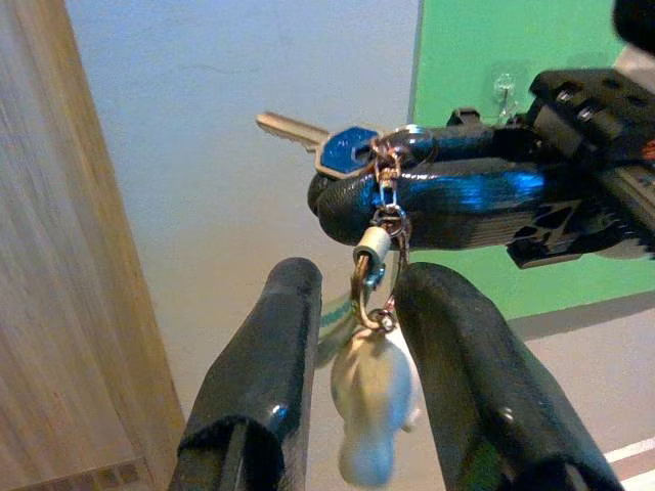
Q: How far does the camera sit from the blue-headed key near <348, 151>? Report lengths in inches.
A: 4.5 in
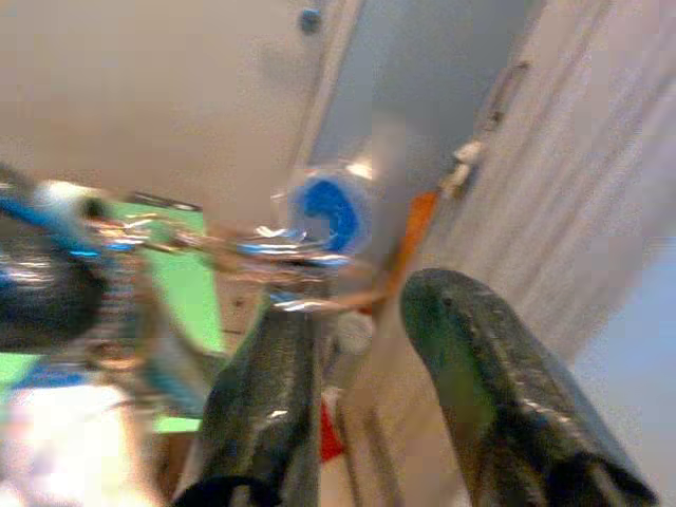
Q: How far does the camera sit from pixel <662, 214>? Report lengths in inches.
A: 18.0 in
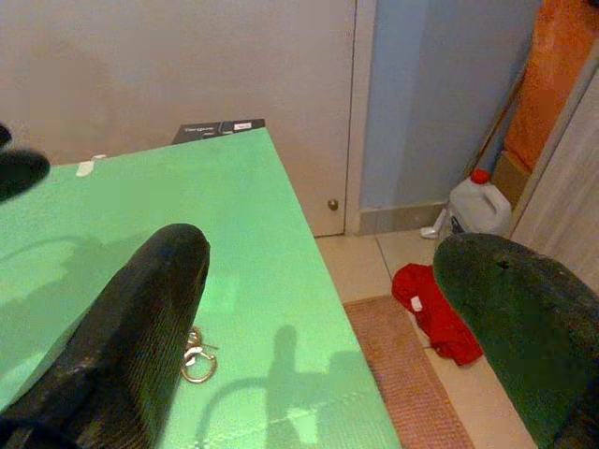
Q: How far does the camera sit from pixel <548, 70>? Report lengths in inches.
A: 27.8 in
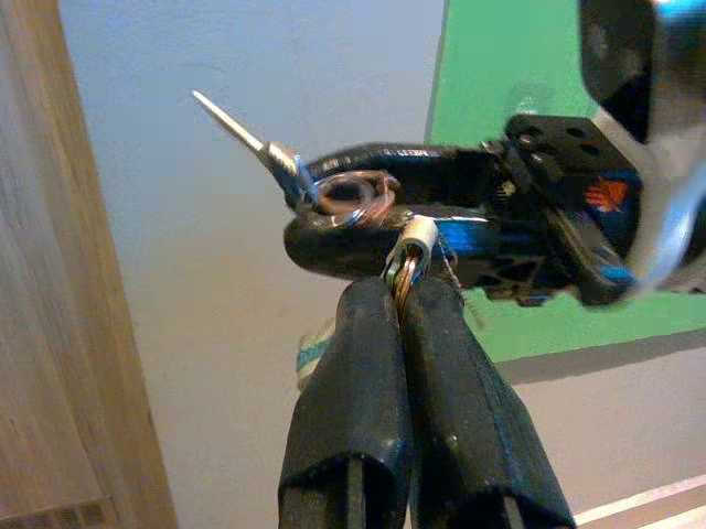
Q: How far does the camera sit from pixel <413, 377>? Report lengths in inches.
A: 2.8 in
